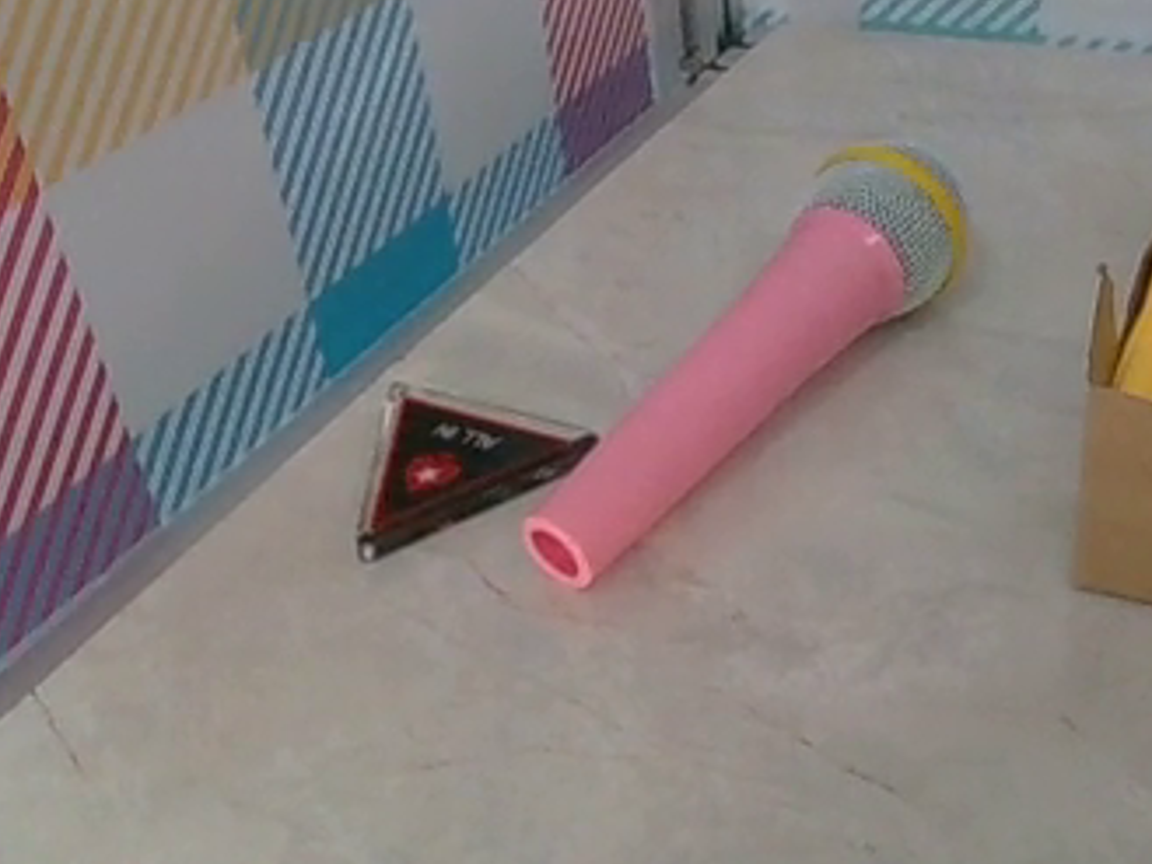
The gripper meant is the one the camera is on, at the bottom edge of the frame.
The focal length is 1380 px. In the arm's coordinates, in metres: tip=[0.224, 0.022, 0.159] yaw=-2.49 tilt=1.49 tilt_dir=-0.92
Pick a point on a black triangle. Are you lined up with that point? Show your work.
Black triangle: at (463, 466)
Where the gripper would land if lowered straight down: below the picture
Error right in the picture ~ -0.061 m
Error up in the picture ~ 0.233 m
Picture right, in the arm's axes = (cos(yaw), sin(yaw)) = (cos(-2.49), sin(-2.49)) = (-0.795, -0.606)
Picture up, in the arm's axes = (-sin(yaw), cos(yaw)) = (0.606, -0.795)
Move = error right * picture right + error up * picture up = -0.061 * (-0.795, -0.606) + 0.233 * (0.606, -0.795) = (0.190, -0.148) m
New position = tip + move = (0.224, 0.022) + (0.190, -0.148) = (0.414, -0.126) m
Distance to move = sqrt(0.190**2 + (-0.148)**2) = 0.241 m
Lined up (within 0.02 m)? 0.241 >= 0.02, so no
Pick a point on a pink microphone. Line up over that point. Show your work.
Pink microphone: at (751, 362)
Where the gripper would land if lowered straight down: below the picture
Error right in the picture ~ 0.016 m
Error up in the picture ~ 0.243 m
Picture right, in the arm's axes = (cos(yaw), sin(yaw)) = (cos(-2.49), sin(-2.49)) = (-0.795, -0.606)
Picture up, in the arm's axes = (-sin(yaw), cos(yaw)) = (0.606, -0.795)
Move = error right * picture right + error up * picture up = 0.016 * (-0.795, -0.606) + 0.243 * (0.606, -0.795) = (0.135, -0.203) m
New position = tip + move = (0.224, 0.022) + (0.135, -0.203) = (0.359, -0.181) m
Distance to move = sqrt(0.135**2 + (-0.203)**2) = 0.244 m
Lined up to begin with (within 0.02 m)? 0.244 >= 0.02, so no
